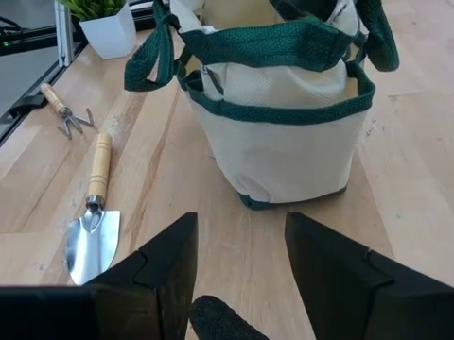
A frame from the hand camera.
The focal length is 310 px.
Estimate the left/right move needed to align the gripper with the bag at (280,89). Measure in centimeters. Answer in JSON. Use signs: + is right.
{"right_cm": 2.2}

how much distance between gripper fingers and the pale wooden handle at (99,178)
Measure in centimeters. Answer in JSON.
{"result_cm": 21.7}

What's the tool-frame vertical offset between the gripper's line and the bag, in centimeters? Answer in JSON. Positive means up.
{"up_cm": 4.2}

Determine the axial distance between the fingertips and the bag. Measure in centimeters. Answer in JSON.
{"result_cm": 5.8}

